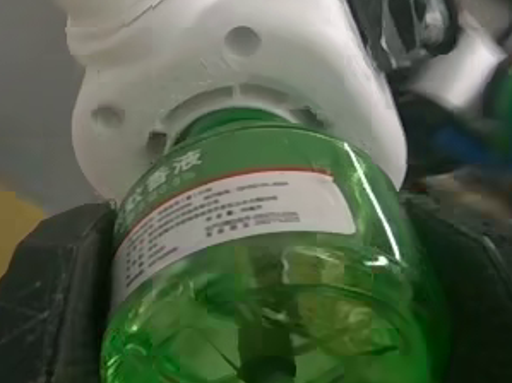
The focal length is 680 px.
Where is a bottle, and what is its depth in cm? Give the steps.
Pixel: (259, 269)
Edges: (113, 291), (423, 291)
Size in the image = 423 − 113 = 310 px
True size ≈ 3.4 cm
Distance from the camera = focal length × true size ÷ size in the image = 680 × 3.4 ÷ 310 = 7.5 cm
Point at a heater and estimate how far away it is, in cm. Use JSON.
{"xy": [218, 28], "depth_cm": 10.2}
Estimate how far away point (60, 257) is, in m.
0.077
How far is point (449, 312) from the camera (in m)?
0.078
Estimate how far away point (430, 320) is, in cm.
7.5
